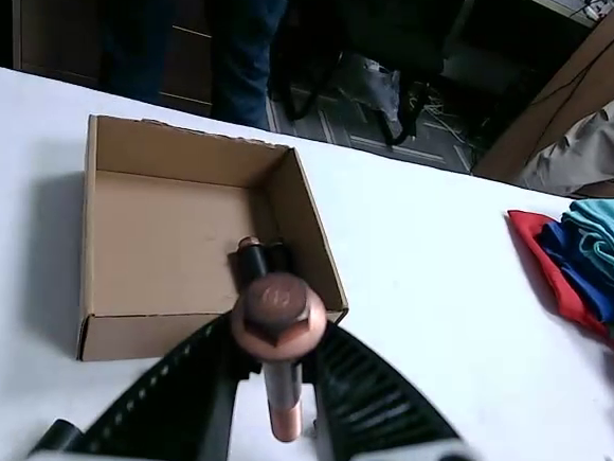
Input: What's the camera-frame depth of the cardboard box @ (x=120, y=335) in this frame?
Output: 25.3 centimetres.
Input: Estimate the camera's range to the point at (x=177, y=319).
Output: 25.6 centimetres.
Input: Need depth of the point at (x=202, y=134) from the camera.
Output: 35.7 centimetres.
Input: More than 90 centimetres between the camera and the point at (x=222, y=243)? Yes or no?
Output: No.
